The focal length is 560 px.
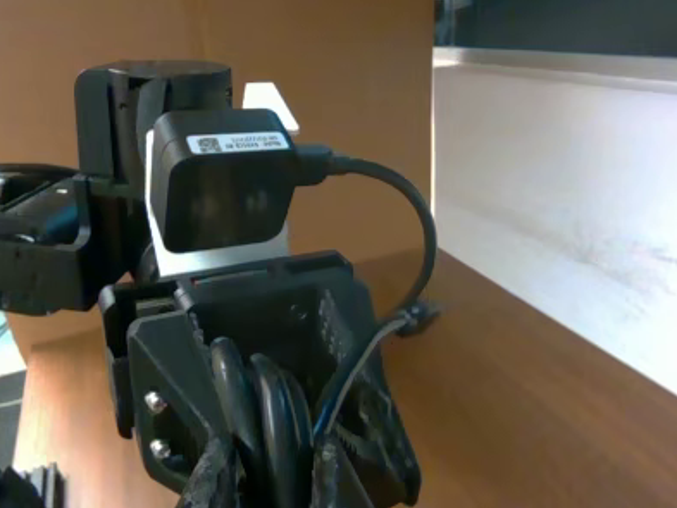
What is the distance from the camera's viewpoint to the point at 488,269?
1.047 m

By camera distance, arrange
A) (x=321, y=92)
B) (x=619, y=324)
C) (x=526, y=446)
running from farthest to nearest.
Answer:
1. (x=321, y=92)
2. (x=619, y=324)
3. (x=526, y=446)

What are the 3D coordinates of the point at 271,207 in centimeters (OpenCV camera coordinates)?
(-2.4, -1.6, 19.6)

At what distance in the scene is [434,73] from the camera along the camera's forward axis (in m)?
1.058

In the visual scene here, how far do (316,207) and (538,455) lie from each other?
0.578 meters

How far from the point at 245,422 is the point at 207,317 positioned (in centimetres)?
10.8

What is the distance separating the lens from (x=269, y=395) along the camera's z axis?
0.301 ft

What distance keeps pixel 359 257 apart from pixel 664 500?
66.9 centimetres

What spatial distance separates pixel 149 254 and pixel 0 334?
2.485 meters

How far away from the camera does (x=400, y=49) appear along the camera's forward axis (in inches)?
39.16

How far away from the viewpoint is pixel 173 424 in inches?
7.32

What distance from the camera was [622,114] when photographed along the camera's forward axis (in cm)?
71.6

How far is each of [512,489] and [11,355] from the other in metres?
2.318

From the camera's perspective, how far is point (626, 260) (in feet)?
2.495

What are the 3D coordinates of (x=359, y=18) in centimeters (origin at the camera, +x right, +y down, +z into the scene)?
(3.2, -39.1, 94.0)

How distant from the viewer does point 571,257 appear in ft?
2.786

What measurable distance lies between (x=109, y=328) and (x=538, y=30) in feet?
2.930

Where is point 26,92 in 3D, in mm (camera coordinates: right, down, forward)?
(-450, -234, 771)

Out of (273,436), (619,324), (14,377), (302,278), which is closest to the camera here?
(273,436)

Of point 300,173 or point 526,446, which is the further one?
point 526,446

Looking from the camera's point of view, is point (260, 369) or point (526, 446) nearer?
point (260, 369)

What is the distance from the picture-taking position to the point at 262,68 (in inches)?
35.49

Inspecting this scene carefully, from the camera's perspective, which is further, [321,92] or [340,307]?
[321,92]
